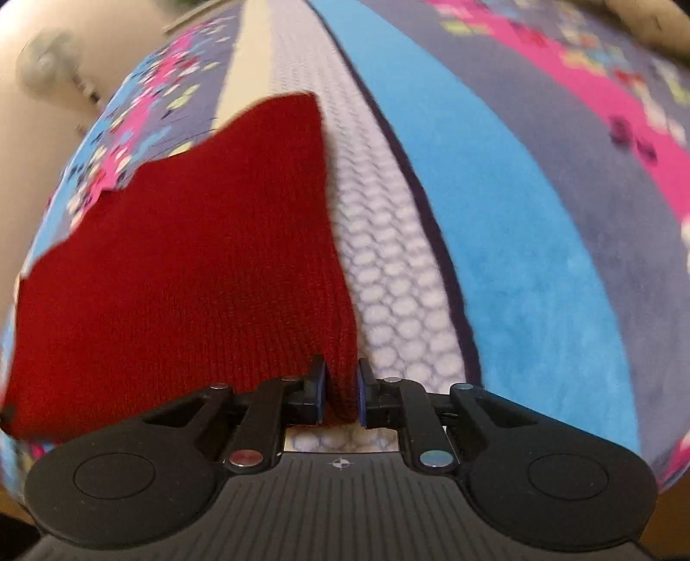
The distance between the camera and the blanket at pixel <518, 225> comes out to 0.196 m.
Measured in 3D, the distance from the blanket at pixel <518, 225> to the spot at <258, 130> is 0.212 m.
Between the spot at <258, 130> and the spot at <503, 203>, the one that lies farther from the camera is the spot at <258, 130>.
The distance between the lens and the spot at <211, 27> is 0.800 m.
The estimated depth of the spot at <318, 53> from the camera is 0.398 m.
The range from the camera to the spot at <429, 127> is 0.257 m.
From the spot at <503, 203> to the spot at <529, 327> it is 0.092 m.
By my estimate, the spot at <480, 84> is 0.274 m from the camera.
